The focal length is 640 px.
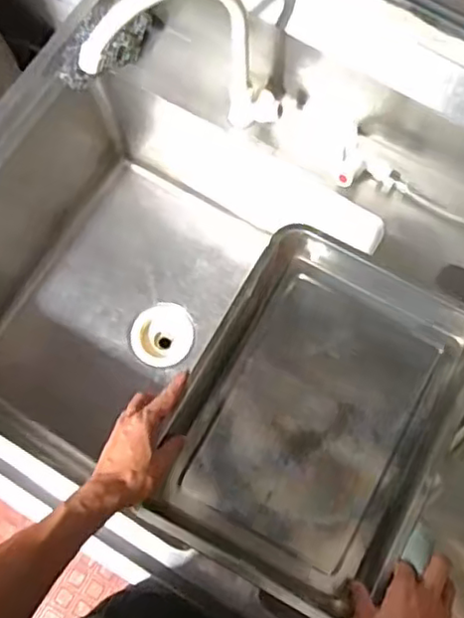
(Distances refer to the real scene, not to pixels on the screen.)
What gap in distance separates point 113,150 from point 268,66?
1.220 ft

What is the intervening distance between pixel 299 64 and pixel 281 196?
13.08 inches

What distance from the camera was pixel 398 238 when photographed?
0.868 m

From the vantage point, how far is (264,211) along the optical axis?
121.5 cm

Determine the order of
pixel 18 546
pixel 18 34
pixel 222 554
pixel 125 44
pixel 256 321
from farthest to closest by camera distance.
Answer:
1. pixel 18 34
2. pixel 125 44
3. pixel 256 321
4. pixel 222 554
5. pixel 18 546

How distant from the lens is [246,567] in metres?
0.713

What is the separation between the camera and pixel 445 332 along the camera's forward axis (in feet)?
2.484

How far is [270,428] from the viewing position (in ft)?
2.448

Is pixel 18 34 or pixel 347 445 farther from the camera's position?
pixel 18 34

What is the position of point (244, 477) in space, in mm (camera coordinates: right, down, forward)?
(15, 194, 735)

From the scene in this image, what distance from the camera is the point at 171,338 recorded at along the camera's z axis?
1189mm

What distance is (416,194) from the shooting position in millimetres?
887

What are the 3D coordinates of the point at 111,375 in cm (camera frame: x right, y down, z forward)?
(-20.2, 11.2, 109.0)

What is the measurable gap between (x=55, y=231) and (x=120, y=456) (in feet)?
1.939

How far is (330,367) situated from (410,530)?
203mm

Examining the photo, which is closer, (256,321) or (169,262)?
(256,321)

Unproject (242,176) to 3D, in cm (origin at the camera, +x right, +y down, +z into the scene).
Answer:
(2.1, -25.0, 122.3)

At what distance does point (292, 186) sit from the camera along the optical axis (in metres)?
1.209

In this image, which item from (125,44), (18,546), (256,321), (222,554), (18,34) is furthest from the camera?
(18,34)

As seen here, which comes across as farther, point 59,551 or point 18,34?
point 18,34

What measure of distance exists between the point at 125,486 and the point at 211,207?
2.300 ft

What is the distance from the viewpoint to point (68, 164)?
106.2 cm

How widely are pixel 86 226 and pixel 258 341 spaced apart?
522 mm
